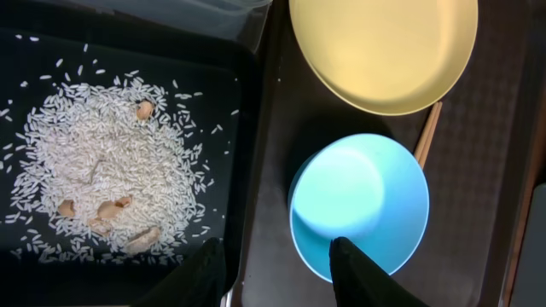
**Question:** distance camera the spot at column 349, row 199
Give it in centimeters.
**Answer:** Approximately 26.0cm.

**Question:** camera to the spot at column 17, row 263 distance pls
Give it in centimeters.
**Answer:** Approximately 20.0cm.

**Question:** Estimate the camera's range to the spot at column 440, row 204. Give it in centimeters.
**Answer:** Approximately 28.8cm.

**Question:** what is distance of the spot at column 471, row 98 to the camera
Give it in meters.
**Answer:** Approximately 0.288m.

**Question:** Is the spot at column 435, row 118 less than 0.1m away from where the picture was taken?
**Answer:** Nope.

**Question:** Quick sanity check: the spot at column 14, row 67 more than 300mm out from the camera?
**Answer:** Nope.

